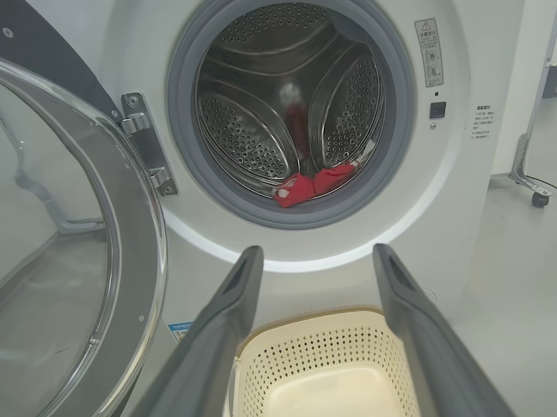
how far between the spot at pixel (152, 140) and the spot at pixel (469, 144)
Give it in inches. 16.0 inches
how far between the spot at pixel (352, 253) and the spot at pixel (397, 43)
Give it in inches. 11.7 inches
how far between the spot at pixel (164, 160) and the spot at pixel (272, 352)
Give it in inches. 13.8 inches
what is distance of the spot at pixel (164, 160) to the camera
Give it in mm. 384 millimetres
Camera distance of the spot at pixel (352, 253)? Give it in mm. 446 millimetres
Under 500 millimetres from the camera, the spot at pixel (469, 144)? yes
